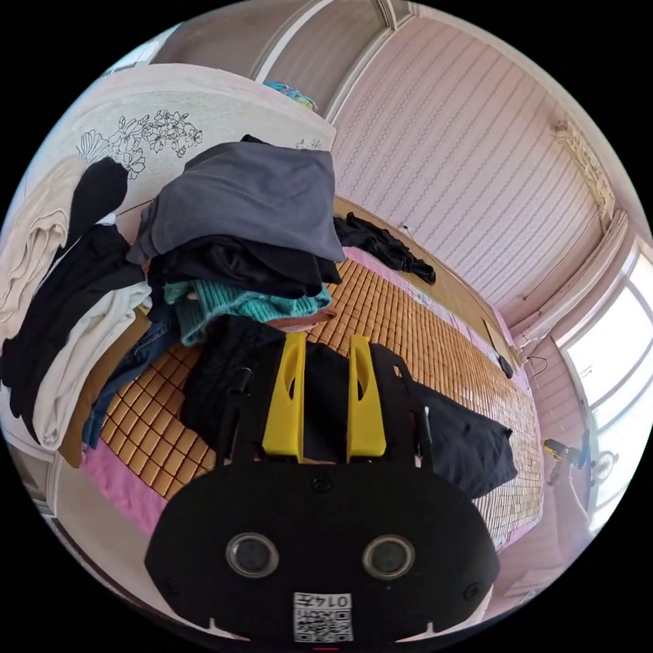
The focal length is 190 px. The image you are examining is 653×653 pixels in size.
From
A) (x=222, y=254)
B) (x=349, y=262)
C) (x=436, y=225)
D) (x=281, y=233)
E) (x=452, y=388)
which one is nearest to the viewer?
(x=222, y=254)

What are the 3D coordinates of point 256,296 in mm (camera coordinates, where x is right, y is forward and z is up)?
(-115, 285, 56)

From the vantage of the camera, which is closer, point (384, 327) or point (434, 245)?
point (384, 327)

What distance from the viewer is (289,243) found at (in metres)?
0.248

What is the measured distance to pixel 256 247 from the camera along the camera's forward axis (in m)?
0.211

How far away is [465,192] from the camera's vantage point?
3.797 feet

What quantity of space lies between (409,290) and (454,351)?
1.182 ft

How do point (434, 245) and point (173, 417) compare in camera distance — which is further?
point (434, 245)

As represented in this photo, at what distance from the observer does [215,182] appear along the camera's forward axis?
19.2cm

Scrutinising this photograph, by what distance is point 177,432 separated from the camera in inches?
9.11

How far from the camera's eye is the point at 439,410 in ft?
1.548

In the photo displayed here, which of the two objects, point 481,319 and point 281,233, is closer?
point 281,233

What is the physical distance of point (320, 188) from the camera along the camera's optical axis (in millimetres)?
321

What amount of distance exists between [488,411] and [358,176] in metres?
1.994

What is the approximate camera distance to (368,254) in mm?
907

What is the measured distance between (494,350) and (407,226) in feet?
4.410

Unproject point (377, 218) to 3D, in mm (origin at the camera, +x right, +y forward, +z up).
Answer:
(448, 1564, 1061)

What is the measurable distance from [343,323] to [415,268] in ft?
2.577

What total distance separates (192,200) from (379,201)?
1.852m

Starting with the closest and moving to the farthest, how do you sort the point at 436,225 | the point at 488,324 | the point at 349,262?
the point at 349,262, the point at 488,324, the point at 436,225

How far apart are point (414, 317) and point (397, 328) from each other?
162 mm

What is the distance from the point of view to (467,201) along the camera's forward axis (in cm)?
120.4

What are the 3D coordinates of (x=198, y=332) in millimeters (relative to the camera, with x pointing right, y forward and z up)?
(-212, 267, 1)
